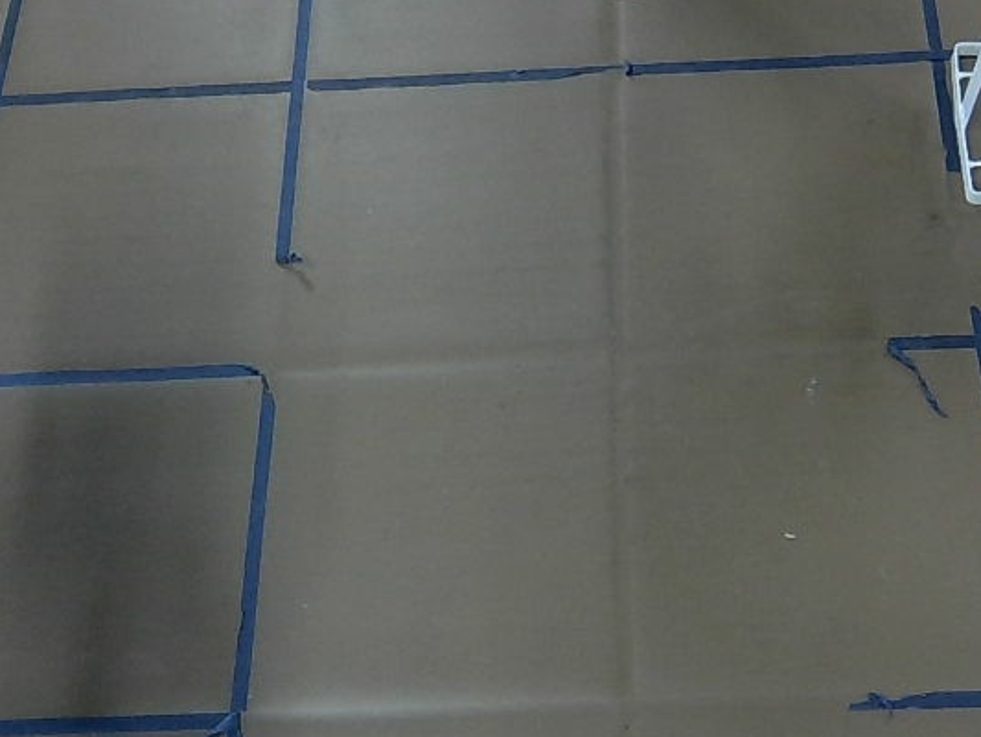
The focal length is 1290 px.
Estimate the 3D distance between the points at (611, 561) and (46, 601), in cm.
36.7
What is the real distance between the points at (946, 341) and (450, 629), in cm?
38.3
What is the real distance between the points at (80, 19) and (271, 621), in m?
0.534
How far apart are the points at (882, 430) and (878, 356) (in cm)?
5.2
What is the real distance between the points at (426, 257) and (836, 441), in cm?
31.9
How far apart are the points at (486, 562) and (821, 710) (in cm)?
22.9
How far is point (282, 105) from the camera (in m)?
0.989
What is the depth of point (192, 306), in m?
0.917
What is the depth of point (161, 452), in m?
0.871
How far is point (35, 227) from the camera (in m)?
0.953
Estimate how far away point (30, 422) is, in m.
0.888
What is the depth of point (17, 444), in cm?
87.9
